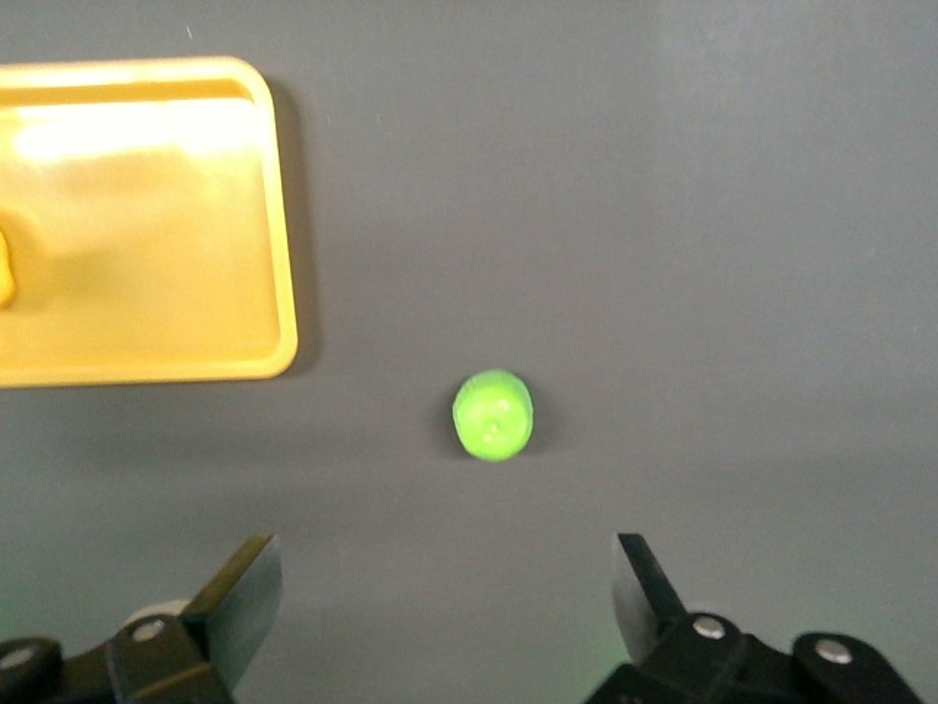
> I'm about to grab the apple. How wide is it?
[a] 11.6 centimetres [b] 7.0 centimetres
b
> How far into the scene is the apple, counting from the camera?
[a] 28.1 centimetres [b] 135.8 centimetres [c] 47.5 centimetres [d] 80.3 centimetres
c
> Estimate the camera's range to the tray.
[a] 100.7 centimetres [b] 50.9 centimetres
b
